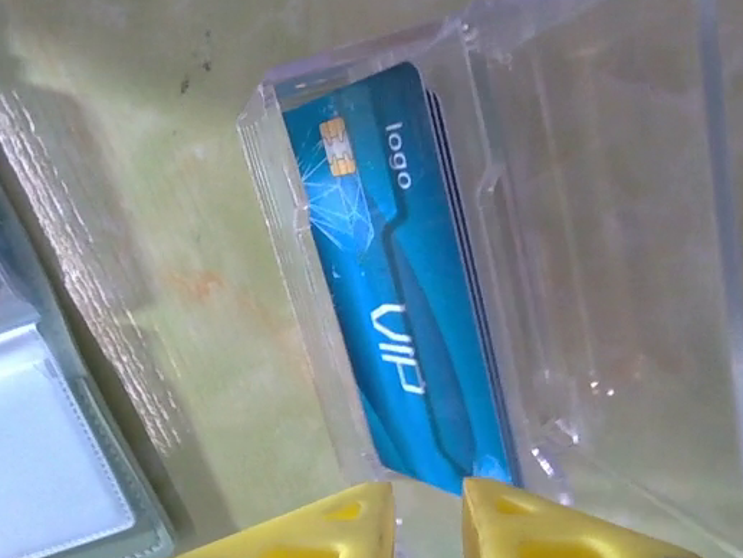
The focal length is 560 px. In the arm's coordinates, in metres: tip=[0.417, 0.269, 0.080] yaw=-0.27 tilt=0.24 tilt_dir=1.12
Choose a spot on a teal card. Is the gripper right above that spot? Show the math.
Teal card: at (393, 279)
Spot straight below the gripper: (421, 431)
Gap right in the image: about -0.005 m
Gap up in the image: about 0.034 m
Image right, in the arm's axes = (cos(yaw), sin(yaw)) = (cos(-0.27), sin(-0.27)) = (0.964, -0.267)
Image up, in the arm's axes = (-sin(yaw), cos(yaw)) = (0.267, 0.964)
Move = gap right * image right + gap up * image up = -0.005 * (0.964, -0.267) + 0.034 * (0.267, 0.964) = (0.004, 0.034) m
New position = tip + move = (0.417, 0.269) + (0.004, 0.034) = (0.421, 0.303) m
Distance to move = sqrt(0.004^2 + 0.034^2) = 0.034 m
Lined up (within 0.02 m)? 0.034 >= 0.02, so no
